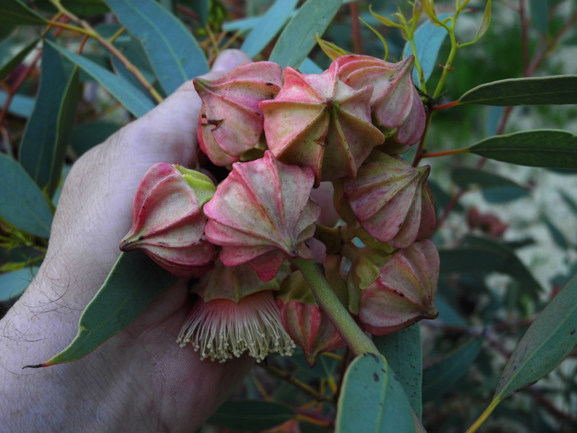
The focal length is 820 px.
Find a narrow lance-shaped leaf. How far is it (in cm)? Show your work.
Position in the image: (49, 121)
Edges: (40, 187), (57, 52)
Apparent size = √((57 − 40)² + (187 − 52)²) = 136 px
True size ≈ 6.6 cm
Distance = focal length × true size / apparent size = 820 × 6.6 / 136 = 39.8 cm
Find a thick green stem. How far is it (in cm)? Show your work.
Position in the image: (334, 308)
Edges: (299, 259), (366, 352)
Apparent size = √((366 − 299)² + (352 − 259)²) = 115 px
True size ≈ 3.8 cm
Distance = focal length × true size / apparent size = 820 × 3.8 / 115 = 27.1 cm
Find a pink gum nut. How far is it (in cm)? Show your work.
Position in the image: (262, 214)
Edges: (232, 265), (292, 165)
Apparent size = √((292 − 232)² + (265 − 165)²) = 117 px
True size ≈ 3.8 cm
Distance = focal length × true size / apparent size = 820 × 3.8 / 117 = 26.6 cm
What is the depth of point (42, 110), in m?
0.40
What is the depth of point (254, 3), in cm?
51.9
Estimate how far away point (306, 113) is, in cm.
26.8
